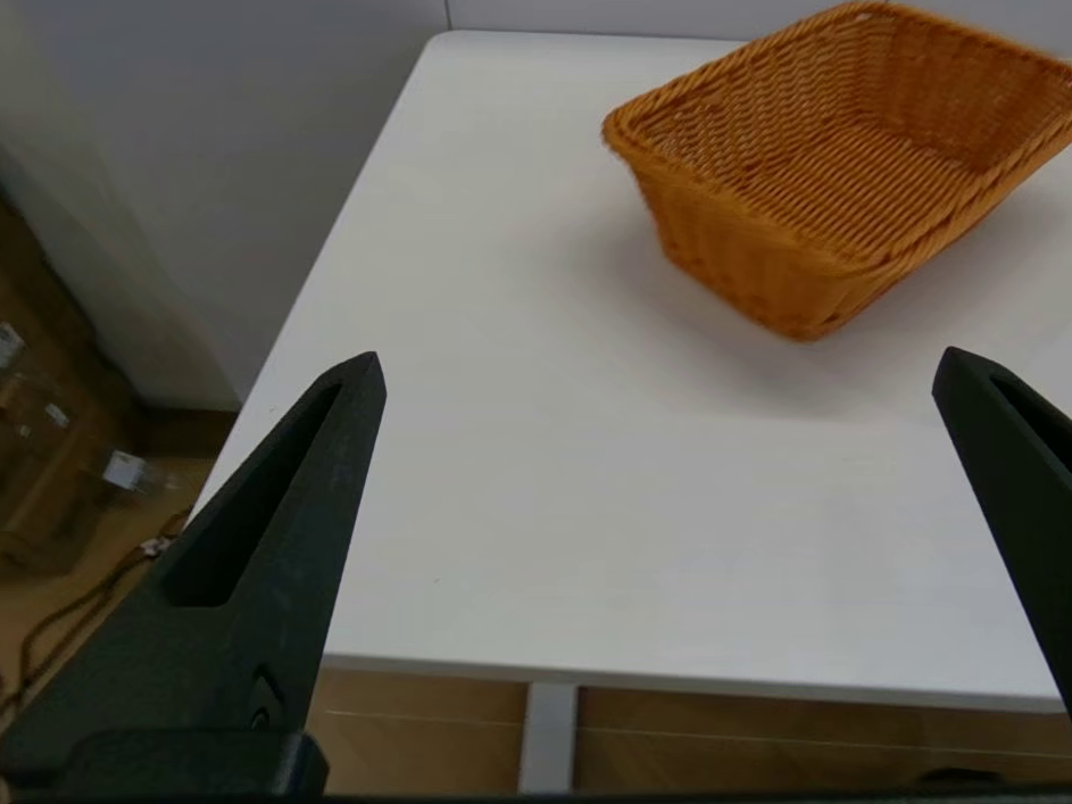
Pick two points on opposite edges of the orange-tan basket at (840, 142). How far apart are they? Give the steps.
Actual size ≈ 28.2 cm
Opposite edges: (664, 251), (1041, 52)
Apparent size = √((1041 − 664)² + (251 − 52)²) = 426 px
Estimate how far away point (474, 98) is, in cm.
59.7
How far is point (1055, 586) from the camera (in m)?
0.09
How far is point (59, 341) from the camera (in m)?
0.97
